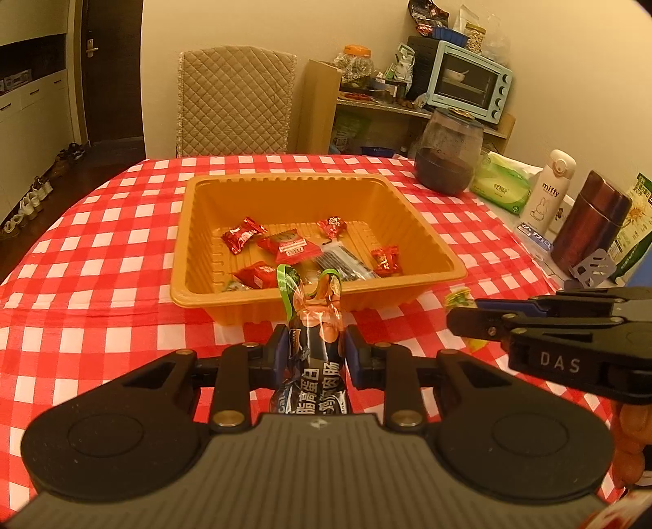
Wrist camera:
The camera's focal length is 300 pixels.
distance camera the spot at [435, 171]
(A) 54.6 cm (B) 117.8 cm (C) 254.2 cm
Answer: A
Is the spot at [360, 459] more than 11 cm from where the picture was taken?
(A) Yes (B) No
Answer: B
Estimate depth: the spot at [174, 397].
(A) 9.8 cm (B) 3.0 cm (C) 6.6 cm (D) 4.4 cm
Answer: C
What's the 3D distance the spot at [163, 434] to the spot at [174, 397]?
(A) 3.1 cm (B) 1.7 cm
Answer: B
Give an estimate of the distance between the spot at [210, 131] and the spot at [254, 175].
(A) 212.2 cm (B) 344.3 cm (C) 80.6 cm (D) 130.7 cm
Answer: C
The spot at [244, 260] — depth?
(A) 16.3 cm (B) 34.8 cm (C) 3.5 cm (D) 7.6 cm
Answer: B
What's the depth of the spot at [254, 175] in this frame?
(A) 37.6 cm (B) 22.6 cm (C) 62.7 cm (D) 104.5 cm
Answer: A
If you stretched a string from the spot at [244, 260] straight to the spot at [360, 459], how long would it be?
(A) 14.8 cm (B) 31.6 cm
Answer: B
